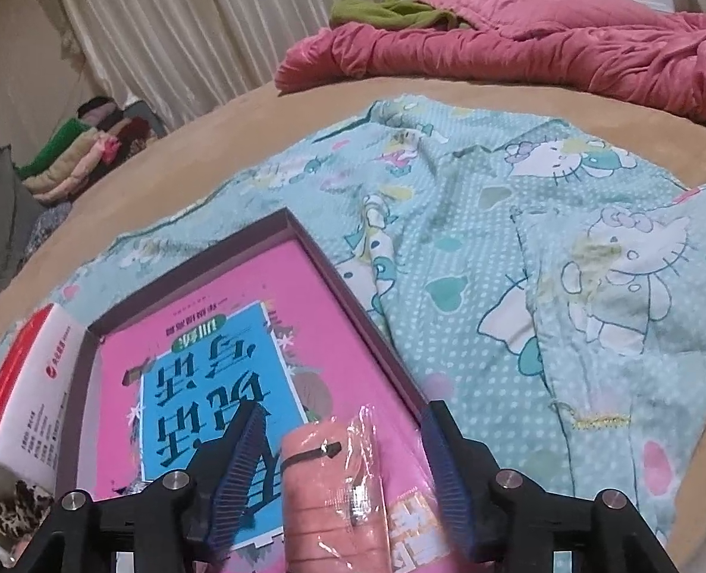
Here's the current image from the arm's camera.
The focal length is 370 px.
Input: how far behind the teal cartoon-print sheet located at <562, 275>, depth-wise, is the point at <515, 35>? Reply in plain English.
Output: The distance from the camera to the point at <515, 35> exceeds that to the teal cartoon-print sheet located at <562, 275> by 28.4 centimeters.
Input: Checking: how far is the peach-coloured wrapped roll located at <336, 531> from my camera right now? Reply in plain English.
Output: The distance from the camera to the peach-coloured wrapped roll located at <336, 531> comes out to 11.4 centimeters.
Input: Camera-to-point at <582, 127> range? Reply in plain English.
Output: The distance from the camera to the point at <582, 127> is 32.0 centimeters.
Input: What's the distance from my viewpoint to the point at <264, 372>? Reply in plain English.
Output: The point at <264, 372> has a depth from the camera of 21.3 centimeters.
